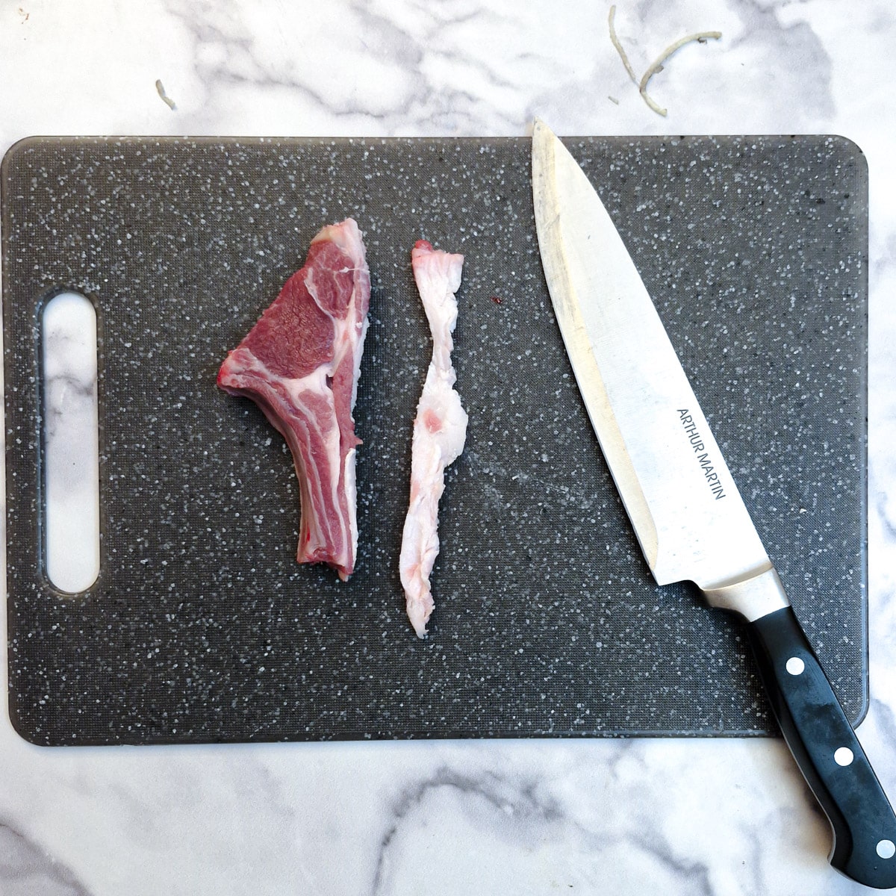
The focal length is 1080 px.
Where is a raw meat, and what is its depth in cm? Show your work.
Pixel: (431, 430)
Endpoints: (417, 635), (444, 252)
Size in the image = sqrt((444 - 417)**2 + (635 - 252)**2) = 384 px
Actual size ~ 15.5 cm
Depth = focal length * actual size / size in the image = 1080 * 15.5 / 384 = 43.6 cm
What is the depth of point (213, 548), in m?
0.45
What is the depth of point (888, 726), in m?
0.45
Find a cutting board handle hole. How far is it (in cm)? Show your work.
Pixel: (71, 443)
Endpoints: (68, 292), (73, 590)
Size in the image = sqrt((73 - 68)**2 + (590 - 292)**2) = 298 px
Actual size ~ 12.4 cm
Depth = focal length * actual size / size in the image = 1080 * 12.4 / 298 = 44.9 cm
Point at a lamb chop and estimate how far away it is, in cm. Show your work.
Pixel: (314, 384)
Endpoints: (314, 237), (317, 561)
Size in the image = sqrt((317 - 314)**2 + (561 - 237)**2) = 324 px
Actual size ~ 13.0 cm
Depth = focal length * actual size / size in the image = 1080 * 13.0 / 324 = 43.3 cm
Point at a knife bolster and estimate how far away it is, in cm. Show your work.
Pixel: (750, 595)
Endpoints: (706, 599), (784, 592)
Size in the image = sqrt((784 - 706)**2 + (599 - 592)**2) = 78 px
Actual size ~ 3.1 cm
Depth = focal length * actual size / size in the image = 1080 * 3.1 / 78 = 42.9 cm
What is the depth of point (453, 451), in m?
0.44
